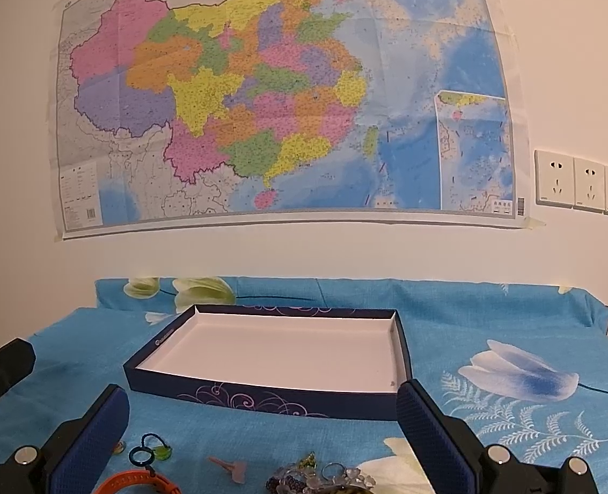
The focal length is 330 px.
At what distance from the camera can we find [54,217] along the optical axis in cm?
61.3

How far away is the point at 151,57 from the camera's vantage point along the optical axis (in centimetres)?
50.2

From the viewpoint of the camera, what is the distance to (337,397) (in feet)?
0.850

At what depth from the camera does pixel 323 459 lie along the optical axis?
0.709 feet

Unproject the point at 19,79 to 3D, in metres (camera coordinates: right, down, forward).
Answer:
(-0.737, -0.510, 0.560)

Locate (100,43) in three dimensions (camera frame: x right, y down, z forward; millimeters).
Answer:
(-407, -463, 509)

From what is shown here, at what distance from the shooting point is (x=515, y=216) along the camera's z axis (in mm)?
456

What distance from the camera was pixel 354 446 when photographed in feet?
0.754

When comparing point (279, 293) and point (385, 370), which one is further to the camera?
point (279, 293)

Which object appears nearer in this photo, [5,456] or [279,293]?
[5,456]

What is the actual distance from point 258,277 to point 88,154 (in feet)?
1.479

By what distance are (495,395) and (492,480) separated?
28.6 centimetres

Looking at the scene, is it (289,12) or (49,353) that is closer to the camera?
(49,353)

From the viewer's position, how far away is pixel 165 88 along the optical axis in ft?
1.676

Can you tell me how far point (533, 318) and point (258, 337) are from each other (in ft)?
1.453

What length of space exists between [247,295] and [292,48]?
1.367 ft

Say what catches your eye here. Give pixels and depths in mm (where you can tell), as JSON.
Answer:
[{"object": "empty navy box", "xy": [286, 401], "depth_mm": 268}, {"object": "bead bracelets", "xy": [312, 486]}, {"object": "tabletop", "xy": [545, 420]}]

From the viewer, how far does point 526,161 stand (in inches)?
17.14
